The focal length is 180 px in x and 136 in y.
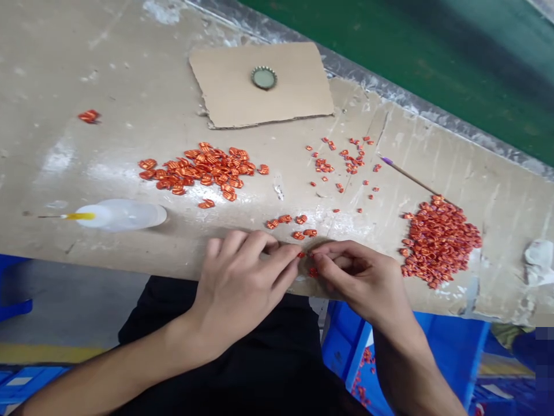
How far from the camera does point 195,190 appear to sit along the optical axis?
0.710 feet

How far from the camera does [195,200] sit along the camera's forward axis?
21.4 cm

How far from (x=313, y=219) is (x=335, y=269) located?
0.087 metres

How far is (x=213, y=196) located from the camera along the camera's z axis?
221 millimetres

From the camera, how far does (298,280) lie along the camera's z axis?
0.795 ft

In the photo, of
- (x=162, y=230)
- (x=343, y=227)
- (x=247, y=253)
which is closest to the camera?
(x=247, y=253)

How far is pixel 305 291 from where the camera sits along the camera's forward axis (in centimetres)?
24.5

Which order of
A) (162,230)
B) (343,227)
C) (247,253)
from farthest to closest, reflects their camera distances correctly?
1. (343,227)
2. (162,230)
3. (247,253)

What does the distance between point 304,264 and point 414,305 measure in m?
0.232

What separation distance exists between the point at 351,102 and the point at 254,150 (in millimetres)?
174

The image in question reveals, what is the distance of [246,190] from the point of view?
0.753ft

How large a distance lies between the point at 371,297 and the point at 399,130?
12.34 inches

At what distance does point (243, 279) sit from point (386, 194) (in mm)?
259

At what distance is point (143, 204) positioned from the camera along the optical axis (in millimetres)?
183

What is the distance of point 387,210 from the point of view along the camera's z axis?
0.923ft

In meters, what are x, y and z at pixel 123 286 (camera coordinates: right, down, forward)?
(-0.792, 0.535, 0.919)

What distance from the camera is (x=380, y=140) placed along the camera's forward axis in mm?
276

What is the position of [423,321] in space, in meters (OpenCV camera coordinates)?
(0.494, 0.509, 0.591)

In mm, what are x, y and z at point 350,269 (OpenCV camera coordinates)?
(97, 108, 234)

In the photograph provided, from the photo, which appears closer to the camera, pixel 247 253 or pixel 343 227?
pixel 247 253

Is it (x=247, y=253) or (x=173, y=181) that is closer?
(x=247, y=253)

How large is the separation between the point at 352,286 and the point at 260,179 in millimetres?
196
